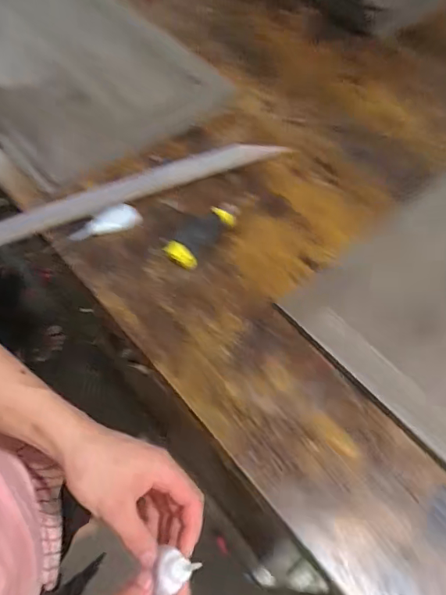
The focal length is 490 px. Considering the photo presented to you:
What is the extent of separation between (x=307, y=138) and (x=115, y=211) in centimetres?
39.5

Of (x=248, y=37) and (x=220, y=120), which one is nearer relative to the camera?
(x=220, y=120)

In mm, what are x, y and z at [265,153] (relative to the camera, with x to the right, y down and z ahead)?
(74, -247, 835)

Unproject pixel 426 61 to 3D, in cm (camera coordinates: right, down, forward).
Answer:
(42.2, -48.8, 100.7)

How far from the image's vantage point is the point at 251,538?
134.0cm

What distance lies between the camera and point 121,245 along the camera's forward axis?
0.731m

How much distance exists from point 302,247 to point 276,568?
95.3 centimetres

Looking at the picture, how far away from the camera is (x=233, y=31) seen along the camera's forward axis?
1027 mm

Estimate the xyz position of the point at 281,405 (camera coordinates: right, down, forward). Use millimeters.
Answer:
(73, 135, 614)

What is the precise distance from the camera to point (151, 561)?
39.9cm

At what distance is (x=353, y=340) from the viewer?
2.184ft

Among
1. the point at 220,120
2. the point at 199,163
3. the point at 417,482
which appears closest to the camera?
the point at 417,482

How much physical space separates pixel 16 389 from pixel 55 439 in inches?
2.16

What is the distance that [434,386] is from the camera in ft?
2.064

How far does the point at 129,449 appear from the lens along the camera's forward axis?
42.4 cm

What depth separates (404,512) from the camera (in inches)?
22.10

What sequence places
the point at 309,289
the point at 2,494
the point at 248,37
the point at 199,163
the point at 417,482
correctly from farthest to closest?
the point at 248,37
the point at 199,163
the point at 309,289
the point at 417,482
the point at 2,494

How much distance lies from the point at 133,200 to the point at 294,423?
415mm

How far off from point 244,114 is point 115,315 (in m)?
0.475

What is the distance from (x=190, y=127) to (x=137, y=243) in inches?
10.38

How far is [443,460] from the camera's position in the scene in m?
0.590

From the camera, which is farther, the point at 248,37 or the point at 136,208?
the point at 248,37

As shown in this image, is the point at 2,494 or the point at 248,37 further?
the point at 248,37
